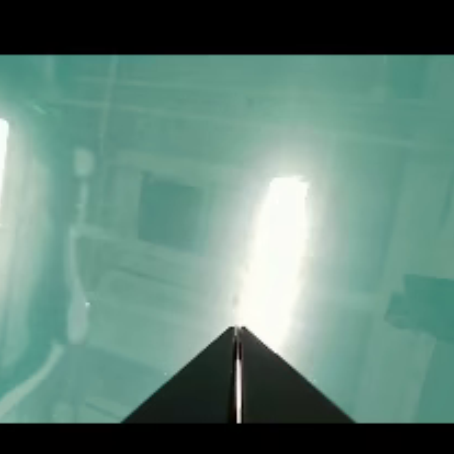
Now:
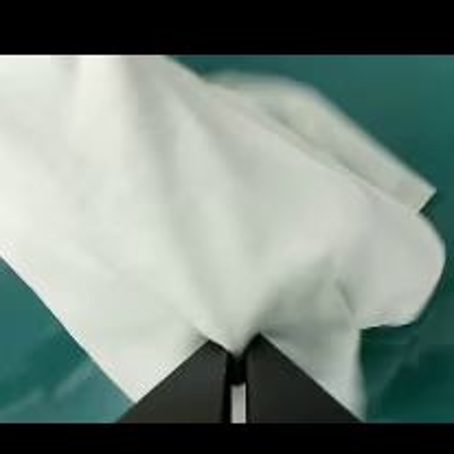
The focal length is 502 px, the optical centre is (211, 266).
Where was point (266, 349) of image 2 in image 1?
on the gripper
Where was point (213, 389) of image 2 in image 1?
on the gripper
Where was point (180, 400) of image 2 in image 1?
on the gripper
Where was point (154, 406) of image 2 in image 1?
on the gripper
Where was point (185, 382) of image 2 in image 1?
on the gripper
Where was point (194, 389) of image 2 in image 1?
on the gripper
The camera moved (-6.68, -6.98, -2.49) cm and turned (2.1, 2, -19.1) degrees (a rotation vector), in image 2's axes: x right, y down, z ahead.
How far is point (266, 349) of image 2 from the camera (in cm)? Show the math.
Same point in image 1: it moves with the camera, so can't triangulate
Estimated depth ~ 14.6 cm
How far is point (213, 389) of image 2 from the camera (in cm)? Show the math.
Same point in image 1: it moves with the camera, so can't triangulate
Estimated depth ~ 11.9 cm
